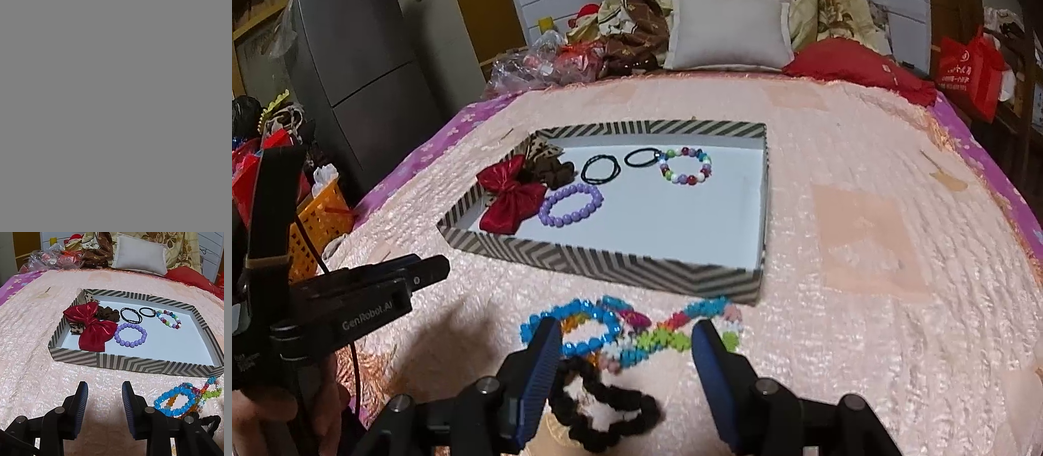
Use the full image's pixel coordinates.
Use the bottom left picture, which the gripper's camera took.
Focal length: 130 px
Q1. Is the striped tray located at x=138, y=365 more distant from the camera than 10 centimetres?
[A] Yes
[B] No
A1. [A] Yes

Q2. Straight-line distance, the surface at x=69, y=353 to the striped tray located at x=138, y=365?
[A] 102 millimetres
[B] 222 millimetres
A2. [A] 102 millimetres

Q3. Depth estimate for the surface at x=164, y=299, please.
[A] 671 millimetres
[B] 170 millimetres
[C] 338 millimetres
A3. [C] 338 millimetres

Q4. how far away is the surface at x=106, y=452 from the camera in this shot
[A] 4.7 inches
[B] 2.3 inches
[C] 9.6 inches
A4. [A] 4.7 inches

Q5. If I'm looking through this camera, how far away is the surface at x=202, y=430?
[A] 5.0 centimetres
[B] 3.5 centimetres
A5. [A] 5.0 centimetres

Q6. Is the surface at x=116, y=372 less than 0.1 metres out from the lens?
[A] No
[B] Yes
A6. [A] No

